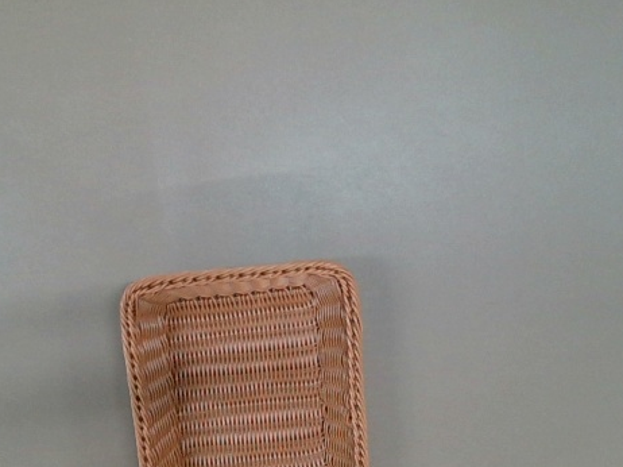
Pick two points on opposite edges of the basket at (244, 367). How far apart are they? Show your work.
Real span ≈ 24.0 cm
Edges: (136, 431), (363, 410)
Span in the image = sqrt((363 - 136)^2 + (431 - 410)^2) = 228 px
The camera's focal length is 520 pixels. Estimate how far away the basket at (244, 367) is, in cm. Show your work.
Distance = focal length * real span / span in the image = 520 * 24.0 / 228 = 54.7 cm
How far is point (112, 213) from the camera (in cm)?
57.9
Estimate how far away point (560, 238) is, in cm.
58.2
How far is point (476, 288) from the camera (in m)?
0.590
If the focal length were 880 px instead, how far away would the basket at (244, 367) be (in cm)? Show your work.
Distance = focal length * real span / span in the image = 880 * 24.0 / 228 = 92.6 cm
